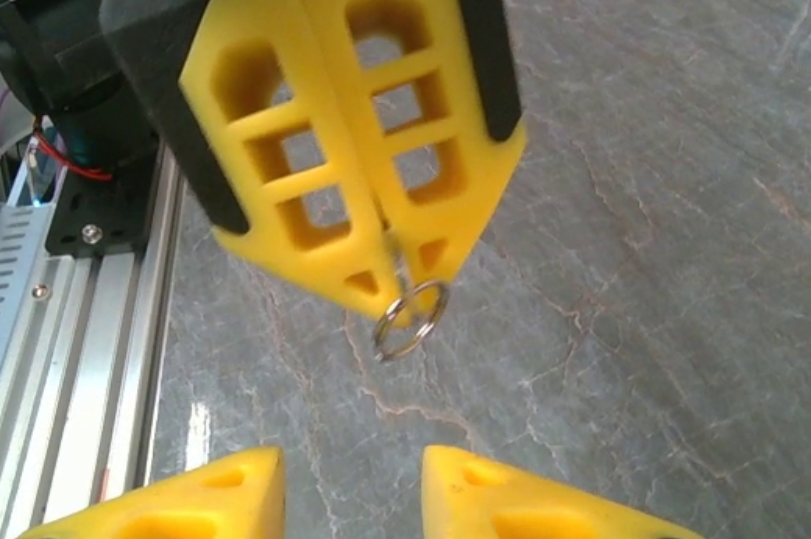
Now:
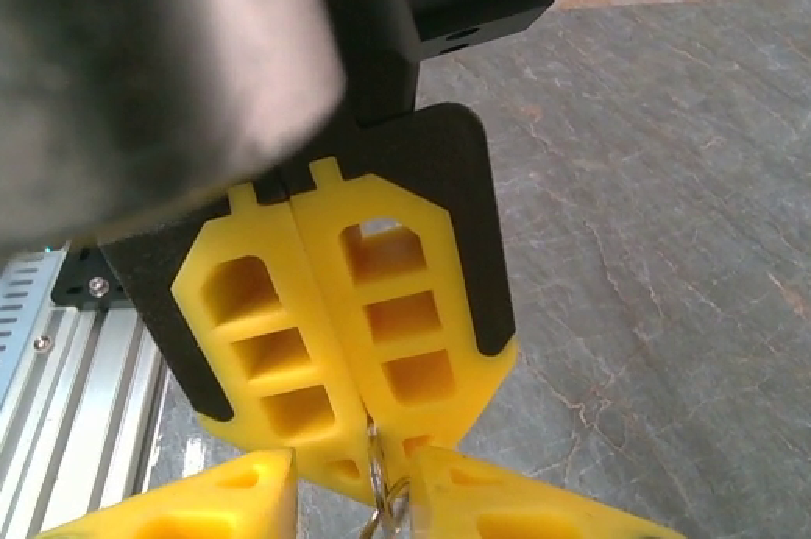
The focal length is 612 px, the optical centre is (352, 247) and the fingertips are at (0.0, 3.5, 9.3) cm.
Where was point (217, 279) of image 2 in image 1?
[226, 69]
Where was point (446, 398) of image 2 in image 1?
[458, 195]
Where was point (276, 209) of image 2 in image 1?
out of view
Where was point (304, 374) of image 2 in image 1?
[319, 173]
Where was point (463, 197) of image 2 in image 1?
out of view
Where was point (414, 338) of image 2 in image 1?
[423, 127]
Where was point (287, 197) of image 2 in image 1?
out of view
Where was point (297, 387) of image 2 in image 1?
[312, 188]
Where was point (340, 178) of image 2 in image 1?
out of view
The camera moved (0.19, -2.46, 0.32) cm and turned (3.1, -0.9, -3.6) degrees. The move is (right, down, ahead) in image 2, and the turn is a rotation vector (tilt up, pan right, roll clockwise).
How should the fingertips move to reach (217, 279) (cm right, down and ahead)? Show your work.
Match in image 1: (226, 69)
Lens distortion: small
Corrected for the turn = (226, 69) rotated by (-3.1, 0.9, 3.6) degrees = (248, 98)
Shift in y = 98 − 279 = -181 px
Pixels from centre = 98 − 247 = -149 px
Depth = (focal length × move down − pixels from centre × move ahead) ÷ shift = (612 × (-2.46) − (-149) × 0.32) ÷ (-181) = (-1505.52 − (-47.68)) ÷ (-181) = -1457.84 ÷ (-181) = 8.1 cm
Right of the camera = (x − centre x) × depth ÷ focal length = (217 − 352) × 8.1 ÷ 612 = -1.8 cm
Down from the camera = (y − centre y) × depth ÷ focal length = (279 − 247) × 8.1 ÷ 612 = 0.4 cm
From the fingertips = (right, down, depth) − fingertips = (-1.8, 0.4, 8.1) − (0.0, 3.5, 9.3) = (-1.8, -3.1, -1.2) cm
Is that point where the fingertips would close? no
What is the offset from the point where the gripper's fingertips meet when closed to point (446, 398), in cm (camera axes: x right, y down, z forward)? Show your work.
Match in image 1: (458, 195)
Lens distortion: small
Corrected for the turn = (458, 195) rotated by (-3.1, 0.9, 3.6) degrees = (470, 235)
Shift in y = 235 − 398 = -163 px
Pixels from centre = 235 − 247 = -12 px
Depth = (focal length × move down − pixels from centre × move ahead) ÷ shift = (612 × (-2.46) − (-12) × 0.32) ÷ (-163) = (-1505.52 − (-3.84)) ÷ (-163) = -1501.68 ÷ (-163) = 9.2 cm
Right of the camera = (x − centre x) × depth ÷ focal length = (446 − 352) × 9.2 ÷ 612 = 1.4 cm
Down from the camera = (y − centre y) × depth ÷ focal length = (398 − 247) × 9.2 ÷ 612 = 2.3 cm
From the fingertips = (right, down, depth) − fingertips = (1.4, 2.3, 9.2) − (0.0, 3.5, 9.3) = (1.4, -1.2, -0.1) cm
Is that point where the fingertips would close? maybe
